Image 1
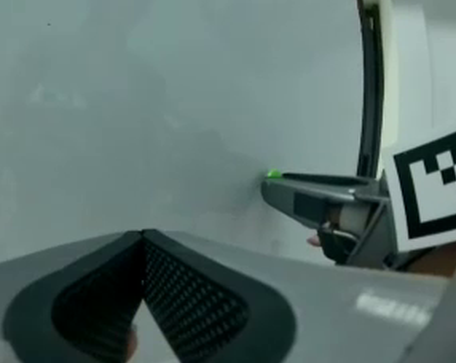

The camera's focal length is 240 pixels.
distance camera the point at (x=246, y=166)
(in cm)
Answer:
Depth: 25.7 centimeters.
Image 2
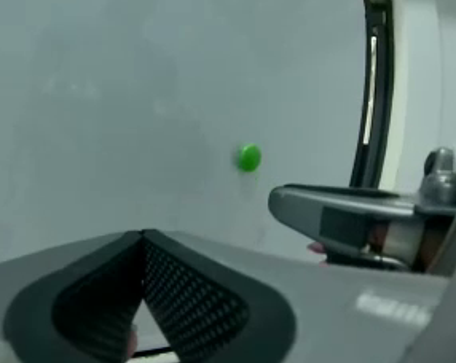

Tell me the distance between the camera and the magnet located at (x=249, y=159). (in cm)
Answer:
It's about 27.2 centimeters away.
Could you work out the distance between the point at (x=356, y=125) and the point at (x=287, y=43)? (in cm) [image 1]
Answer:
The distance is about 23.9 centimeters.
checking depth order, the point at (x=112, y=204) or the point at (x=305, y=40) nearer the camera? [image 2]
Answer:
That would be the point at (x=112, y=204).
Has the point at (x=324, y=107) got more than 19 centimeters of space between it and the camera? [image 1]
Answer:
Yes
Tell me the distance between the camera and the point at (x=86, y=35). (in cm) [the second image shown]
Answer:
About 13.2 centimeters from the camera.
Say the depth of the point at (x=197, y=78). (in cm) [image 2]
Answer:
Around 20.4 centimeters.
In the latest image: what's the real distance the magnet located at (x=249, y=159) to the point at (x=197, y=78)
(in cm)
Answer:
Straight line: 10.7 centimeters.
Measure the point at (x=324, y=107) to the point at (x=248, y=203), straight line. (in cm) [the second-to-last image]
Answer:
Approximately 18.6 centimeters.
